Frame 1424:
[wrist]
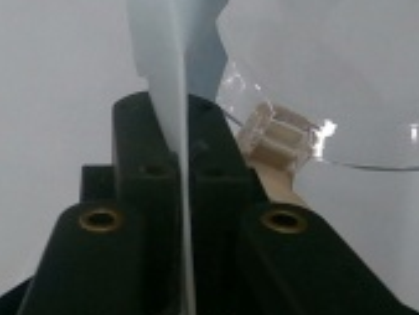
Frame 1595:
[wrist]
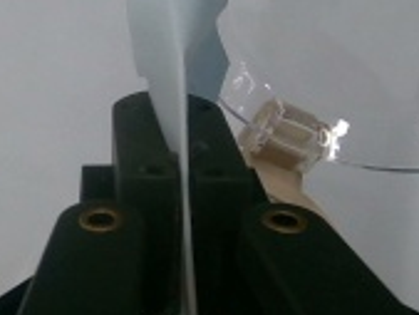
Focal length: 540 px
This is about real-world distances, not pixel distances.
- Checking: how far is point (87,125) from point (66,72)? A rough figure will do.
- 3cm
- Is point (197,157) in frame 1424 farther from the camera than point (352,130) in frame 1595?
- No
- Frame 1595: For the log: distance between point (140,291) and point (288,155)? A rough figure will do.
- 9cm
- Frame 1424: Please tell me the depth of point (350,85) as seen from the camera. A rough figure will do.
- 14cm
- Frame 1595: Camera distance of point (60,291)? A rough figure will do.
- 6cm
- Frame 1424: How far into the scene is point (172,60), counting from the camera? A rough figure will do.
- 10cm
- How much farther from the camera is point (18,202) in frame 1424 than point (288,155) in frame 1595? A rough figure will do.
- 9cm
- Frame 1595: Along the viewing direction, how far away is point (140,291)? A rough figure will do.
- 7cm
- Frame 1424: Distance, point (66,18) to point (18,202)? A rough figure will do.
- 10cm
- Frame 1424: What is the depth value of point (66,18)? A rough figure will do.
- 28cm
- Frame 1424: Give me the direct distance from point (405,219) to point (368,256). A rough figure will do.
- 3cm
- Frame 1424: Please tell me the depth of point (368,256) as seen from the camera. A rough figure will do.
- 27cm
